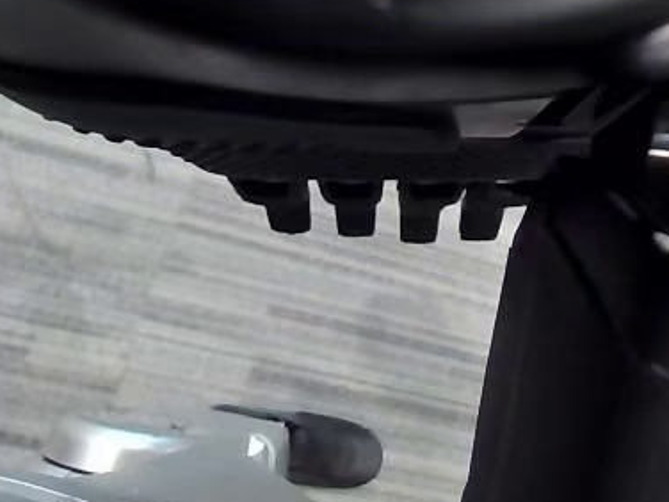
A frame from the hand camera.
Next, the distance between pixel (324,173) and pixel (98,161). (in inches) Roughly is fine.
around 23 in
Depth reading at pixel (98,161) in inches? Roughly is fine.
around 24 in
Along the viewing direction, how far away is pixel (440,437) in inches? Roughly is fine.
around 23 in
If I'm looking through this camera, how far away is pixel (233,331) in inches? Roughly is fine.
around 23 in
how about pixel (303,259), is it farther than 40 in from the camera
no
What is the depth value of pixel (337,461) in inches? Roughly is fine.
around 21 in
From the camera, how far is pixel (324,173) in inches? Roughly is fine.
around 3 in
